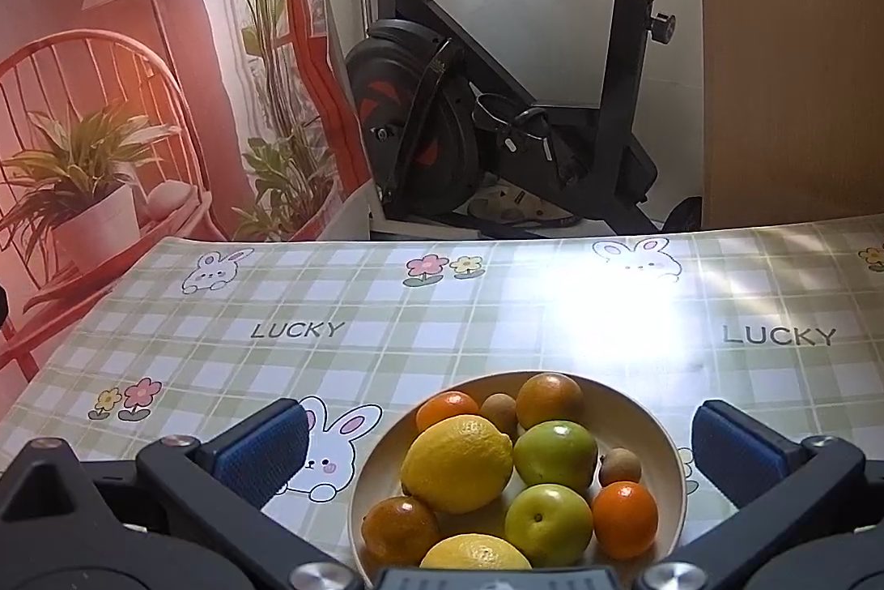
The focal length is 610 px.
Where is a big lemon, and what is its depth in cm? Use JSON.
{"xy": [458, 465], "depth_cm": 31.4}
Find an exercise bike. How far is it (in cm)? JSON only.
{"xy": [444, 114], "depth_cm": 129.8}
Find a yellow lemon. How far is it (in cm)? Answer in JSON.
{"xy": [467, 549], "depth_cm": 27.4}
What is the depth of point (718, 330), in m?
0.440
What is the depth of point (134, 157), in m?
0.761
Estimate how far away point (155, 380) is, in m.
0.485
